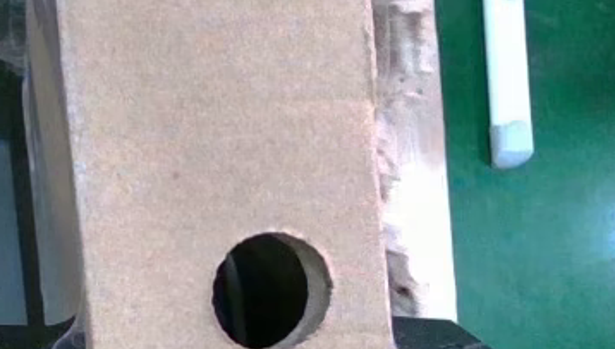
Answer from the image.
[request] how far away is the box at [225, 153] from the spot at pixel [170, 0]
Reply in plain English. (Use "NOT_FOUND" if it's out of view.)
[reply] The spot at pixel [170, 0] and the box at [225, 153] sit about 2.5 centimeters from each other.
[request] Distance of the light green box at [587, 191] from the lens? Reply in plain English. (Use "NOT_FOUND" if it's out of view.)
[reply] NOT_FOUND
